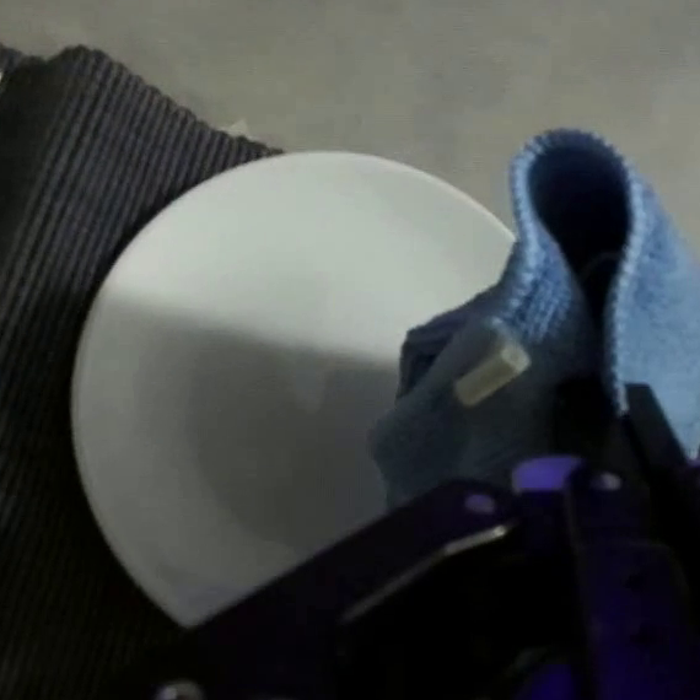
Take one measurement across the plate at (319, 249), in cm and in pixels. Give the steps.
Physical span: about 13.1 cm
Edge pixels: (146, 594), (360, 155)
Apparent span = sqrt((360 - 146)^2 + (594 - 155)^2) = 488 px
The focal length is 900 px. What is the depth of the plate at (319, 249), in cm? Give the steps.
Depth = focal length * physical span / apparent span = 900 * 13.1 / 488 = 24.2 cm
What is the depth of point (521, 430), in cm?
16.6
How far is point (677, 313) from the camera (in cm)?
16.6
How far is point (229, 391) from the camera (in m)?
0.242
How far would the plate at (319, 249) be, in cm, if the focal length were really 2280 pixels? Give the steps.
Depth = focal length * physical span / apparent span = 2280 * 13.1 / 488 = 61.2 cm
